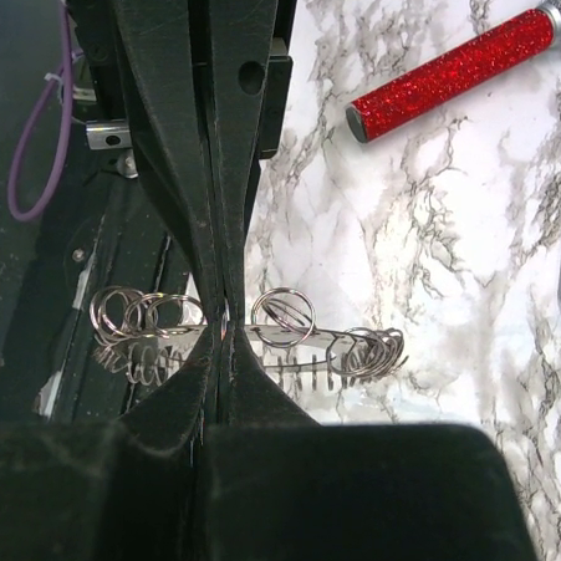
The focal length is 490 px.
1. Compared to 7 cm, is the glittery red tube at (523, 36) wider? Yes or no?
No
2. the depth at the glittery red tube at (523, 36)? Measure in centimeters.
Around 41.5 cm.
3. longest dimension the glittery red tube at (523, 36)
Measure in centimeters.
Approximately 19.0 cm.
